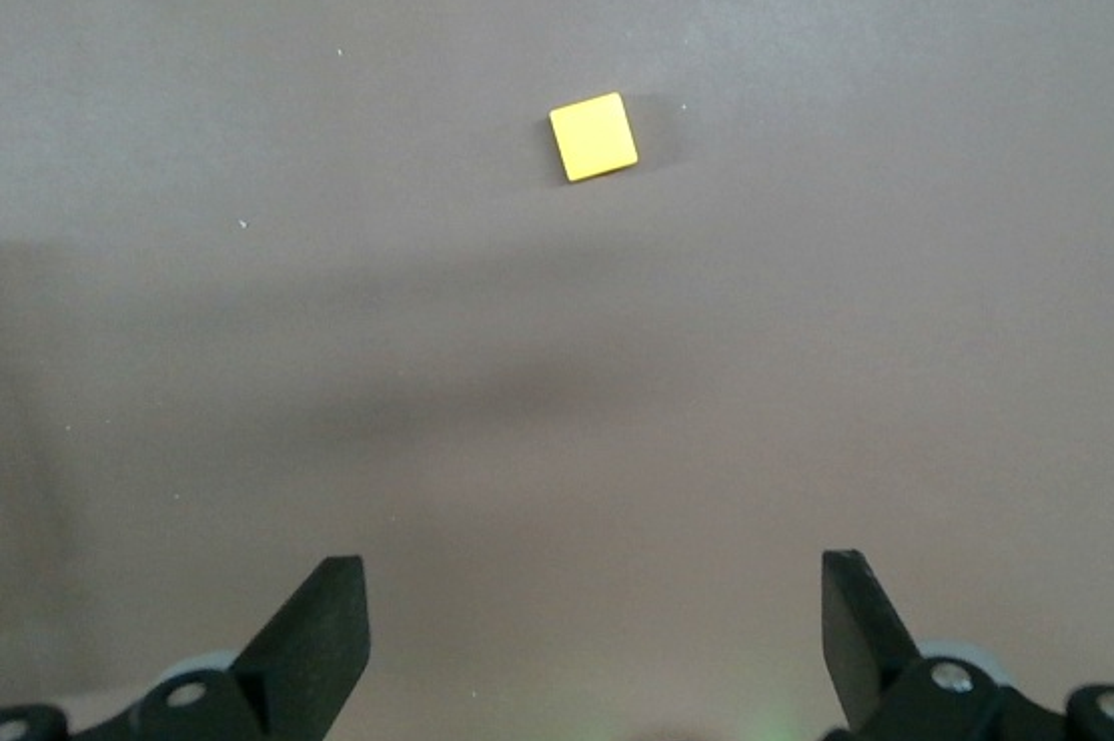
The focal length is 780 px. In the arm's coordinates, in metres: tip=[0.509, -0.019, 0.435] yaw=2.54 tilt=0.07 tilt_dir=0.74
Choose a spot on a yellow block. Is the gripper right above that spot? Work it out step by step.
Yellow block: at (594, 135)
Going straight down, the gripper lands at: (635, 255)
Offset right in the picture: about -0.028 m
Offset up in the picture: about 0.091 m
Picture right, in the arm's axes = (cos(yaw), sin(yaw)) = (cos(2.54), sin(2.54)) = (-0.824, 0.566)
Picture up, in the arm's axes = (-sin(yaw), cos(yaw)) = (-0.566, -0.824)
Move = offset right * picture right + offset up * picture up = -0.028 * (-0.824, 0.566) + 0.091 * (-0.566, -0.824) = (-0.028, -0.091) m
Target = tip + move = (0.509, -0.019) + (-0.028, -0.091) = (0.481, -0.110) m
Length of the move = sqrt((-0.028)^2 + (-0.091)^2) = 0.095 m
Lined up (within 0.02 m)? 0.095 >= 0.02, so no
